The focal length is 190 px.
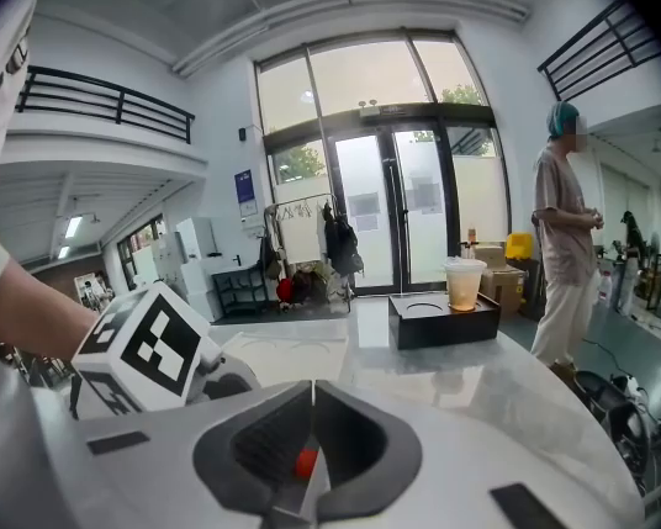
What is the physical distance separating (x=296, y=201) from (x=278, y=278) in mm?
1129

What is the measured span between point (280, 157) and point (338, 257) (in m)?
1.847

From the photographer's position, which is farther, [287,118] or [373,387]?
[287,118]

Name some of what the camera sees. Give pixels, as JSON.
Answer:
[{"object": "red cap", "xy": [306, 465]}, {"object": "person", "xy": [556, 241]}]

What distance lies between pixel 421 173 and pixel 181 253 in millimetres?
3838

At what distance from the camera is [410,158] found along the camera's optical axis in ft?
7.830

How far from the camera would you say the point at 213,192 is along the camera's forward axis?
103.06 inches

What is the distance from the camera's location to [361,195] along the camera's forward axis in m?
2.603

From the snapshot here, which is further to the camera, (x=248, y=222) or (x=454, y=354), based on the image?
(x=248, y=222)

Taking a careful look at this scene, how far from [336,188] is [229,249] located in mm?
1907

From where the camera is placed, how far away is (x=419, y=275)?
2660 mm

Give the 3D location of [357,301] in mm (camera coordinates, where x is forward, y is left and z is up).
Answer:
(2708, -400, -545)

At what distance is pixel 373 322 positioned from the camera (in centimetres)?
50.7

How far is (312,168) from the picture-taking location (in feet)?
8.636

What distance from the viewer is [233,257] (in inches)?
109.05

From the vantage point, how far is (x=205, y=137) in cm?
245.4

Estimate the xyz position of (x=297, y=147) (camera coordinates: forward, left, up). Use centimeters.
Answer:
(260.4, 46.4, 180.0)
